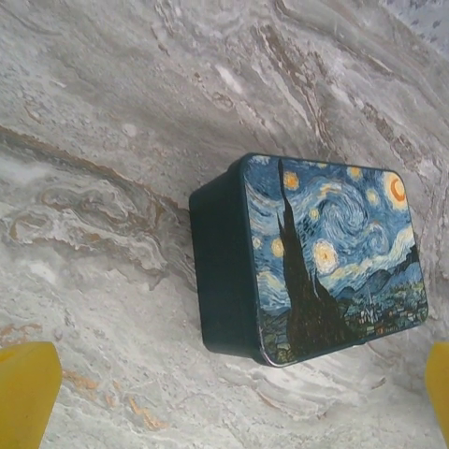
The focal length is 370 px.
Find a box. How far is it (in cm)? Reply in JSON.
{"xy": [308, 268], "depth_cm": 23.4}
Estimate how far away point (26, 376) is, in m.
0.081
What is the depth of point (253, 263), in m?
0.211
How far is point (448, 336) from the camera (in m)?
0.440
